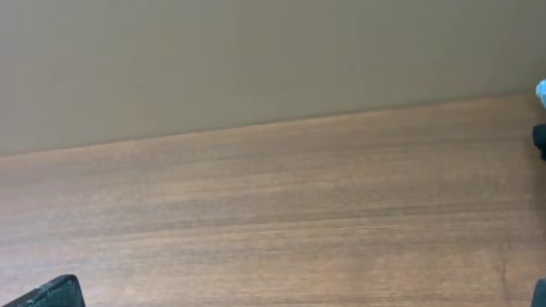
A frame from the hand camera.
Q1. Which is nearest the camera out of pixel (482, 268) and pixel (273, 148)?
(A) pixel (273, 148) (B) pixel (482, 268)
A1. (B)

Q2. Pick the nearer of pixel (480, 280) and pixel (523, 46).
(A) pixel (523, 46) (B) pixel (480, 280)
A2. (B)

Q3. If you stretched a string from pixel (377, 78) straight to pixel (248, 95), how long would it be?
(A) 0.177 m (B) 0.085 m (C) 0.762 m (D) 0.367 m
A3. (A)

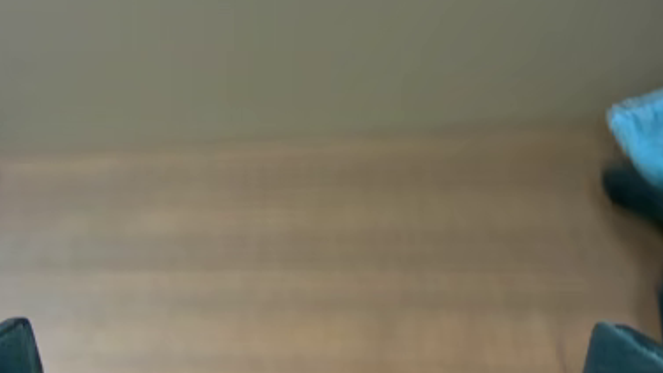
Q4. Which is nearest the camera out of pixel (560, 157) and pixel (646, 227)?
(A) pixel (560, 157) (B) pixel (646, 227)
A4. (B)

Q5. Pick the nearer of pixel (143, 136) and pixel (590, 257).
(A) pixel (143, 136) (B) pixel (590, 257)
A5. (B)

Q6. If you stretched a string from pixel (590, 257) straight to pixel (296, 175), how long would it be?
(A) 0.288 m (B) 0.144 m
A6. (A)

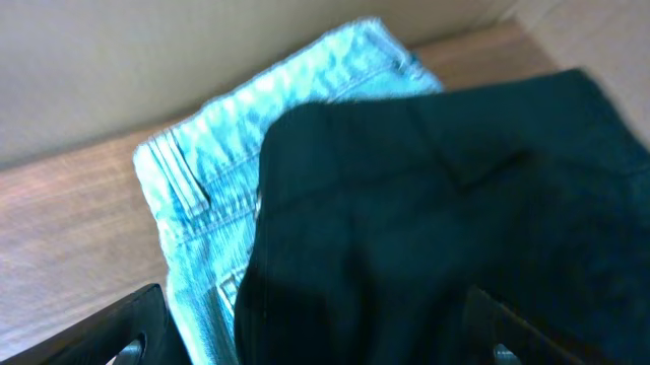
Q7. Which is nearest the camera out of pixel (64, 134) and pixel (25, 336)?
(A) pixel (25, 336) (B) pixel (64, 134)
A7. (A)

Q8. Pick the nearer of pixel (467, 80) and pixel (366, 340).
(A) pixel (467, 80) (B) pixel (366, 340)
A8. (B)

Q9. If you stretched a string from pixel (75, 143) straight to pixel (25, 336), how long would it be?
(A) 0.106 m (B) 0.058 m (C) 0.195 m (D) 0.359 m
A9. (A)

